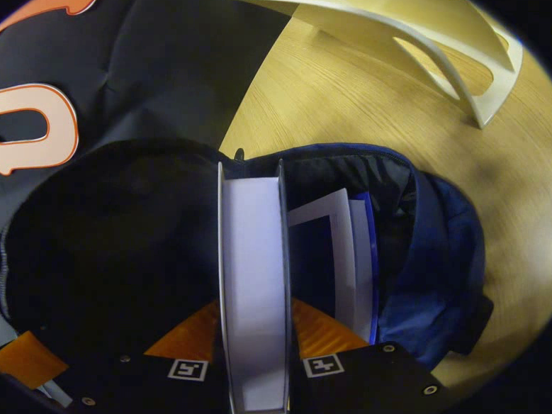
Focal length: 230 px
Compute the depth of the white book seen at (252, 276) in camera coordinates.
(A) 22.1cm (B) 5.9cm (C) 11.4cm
C

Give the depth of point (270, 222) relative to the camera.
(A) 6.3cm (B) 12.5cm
B

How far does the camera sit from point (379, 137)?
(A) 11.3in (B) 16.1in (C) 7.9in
C

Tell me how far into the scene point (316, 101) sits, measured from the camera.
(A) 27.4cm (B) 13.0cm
A

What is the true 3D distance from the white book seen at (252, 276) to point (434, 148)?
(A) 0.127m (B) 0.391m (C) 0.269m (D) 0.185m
D

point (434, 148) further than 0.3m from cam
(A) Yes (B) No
B

